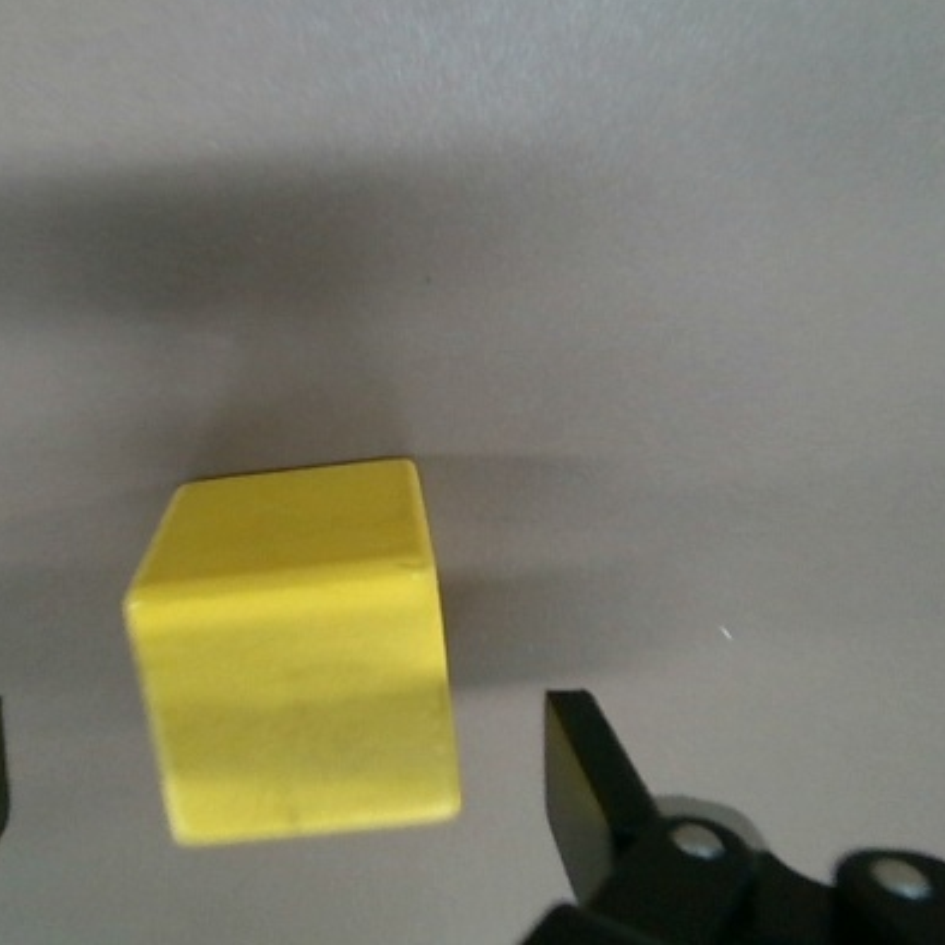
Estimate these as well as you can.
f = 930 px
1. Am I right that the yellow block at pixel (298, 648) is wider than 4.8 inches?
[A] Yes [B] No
B
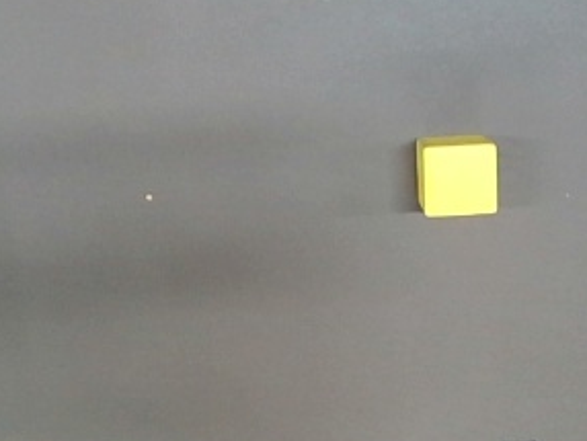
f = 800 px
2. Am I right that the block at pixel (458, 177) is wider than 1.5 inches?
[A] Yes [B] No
A
